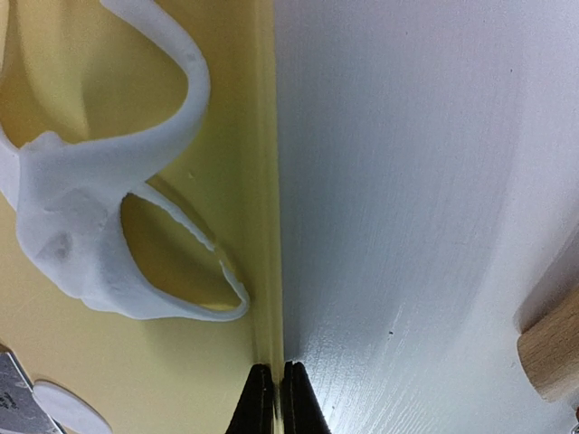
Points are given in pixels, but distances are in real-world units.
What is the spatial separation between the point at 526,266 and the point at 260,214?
0.083m

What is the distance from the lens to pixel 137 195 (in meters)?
0.073

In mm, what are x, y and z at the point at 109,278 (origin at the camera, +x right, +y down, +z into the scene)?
(-48, 17, 75)

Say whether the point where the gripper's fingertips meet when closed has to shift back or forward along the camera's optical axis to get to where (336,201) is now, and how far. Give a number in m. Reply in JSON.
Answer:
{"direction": "back", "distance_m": 0.021}

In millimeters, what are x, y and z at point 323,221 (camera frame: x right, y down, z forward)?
(10, 1, 75)

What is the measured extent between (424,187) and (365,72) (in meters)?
0.030

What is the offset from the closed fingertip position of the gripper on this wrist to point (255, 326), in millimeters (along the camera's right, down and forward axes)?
(-10, -19, -6)

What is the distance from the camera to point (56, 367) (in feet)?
0.367

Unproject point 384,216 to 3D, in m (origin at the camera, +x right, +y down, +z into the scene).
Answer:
(0.025, 0.000, 0.074)

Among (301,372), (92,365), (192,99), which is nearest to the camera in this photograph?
(192,99)

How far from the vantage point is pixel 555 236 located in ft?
0.235

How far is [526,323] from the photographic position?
0.086m

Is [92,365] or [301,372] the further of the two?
[92,365]

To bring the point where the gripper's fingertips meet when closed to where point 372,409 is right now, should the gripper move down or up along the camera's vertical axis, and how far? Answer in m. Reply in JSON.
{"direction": "down", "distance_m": 0.025}

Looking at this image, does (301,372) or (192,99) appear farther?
(301,372)

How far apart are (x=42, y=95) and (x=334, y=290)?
98 mm

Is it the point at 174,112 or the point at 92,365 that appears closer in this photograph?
the point at 174,112

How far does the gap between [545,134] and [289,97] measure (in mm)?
70

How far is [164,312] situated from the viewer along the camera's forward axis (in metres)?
0.083

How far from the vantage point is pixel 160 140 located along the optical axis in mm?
65

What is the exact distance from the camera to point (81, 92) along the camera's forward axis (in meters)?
0.064

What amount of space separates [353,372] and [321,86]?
89 mm

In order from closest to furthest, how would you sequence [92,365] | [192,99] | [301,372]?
[192,99] < [301,372] < [92,365]

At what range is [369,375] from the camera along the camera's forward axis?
96 mm

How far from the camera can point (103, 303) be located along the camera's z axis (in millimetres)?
79

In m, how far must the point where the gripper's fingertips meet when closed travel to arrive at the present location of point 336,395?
0.024
